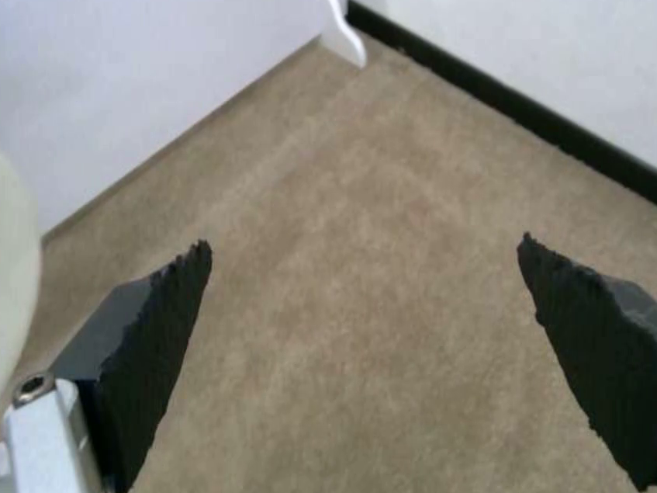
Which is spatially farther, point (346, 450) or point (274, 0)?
point (274, 0)

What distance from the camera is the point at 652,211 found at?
0.725m

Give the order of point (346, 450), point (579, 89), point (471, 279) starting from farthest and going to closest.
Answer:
point (579, 89) → point (471, 279) → point (346, 450)

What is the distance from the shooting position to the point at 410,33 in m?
0.931

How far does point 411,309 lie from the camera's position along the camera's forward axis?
599mm

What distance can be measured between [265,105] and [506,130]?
53.5cm

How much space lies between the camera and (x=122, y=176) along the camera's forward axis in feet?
2.286

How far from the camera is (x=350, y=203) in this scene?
0.706m

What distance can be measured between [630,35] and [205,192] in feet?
2.589

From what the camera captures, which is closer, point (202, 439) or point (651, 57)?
point (202, 439)

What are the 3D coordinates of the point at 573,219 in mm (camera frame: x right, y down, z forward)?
(465, -39, 707)

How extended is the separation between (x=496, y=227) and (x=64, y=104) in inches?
28.61

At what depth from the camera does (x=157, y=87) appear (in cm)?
68.4

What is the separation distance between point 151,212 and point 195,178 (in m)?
0.092

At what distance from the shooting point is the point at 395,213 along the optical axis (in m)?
0.699

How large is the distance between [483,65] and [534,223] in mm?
319

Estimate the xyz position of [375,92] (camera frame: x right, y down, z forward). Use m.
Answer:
(0.110, -0.270, 0.885)

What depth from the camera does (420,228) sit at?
68.2cm

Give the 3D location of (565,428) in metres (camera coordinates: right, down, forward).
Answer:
(0.328, 0.189, 0.512)

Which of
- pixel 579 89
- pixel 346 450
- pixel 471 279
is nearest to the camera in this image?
pixel 346 450

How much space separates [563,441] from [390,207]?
38.4cm

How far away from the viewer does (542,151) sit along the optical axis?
2.626ft

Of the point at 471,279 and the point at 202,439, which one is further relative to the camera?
the point at 471,279
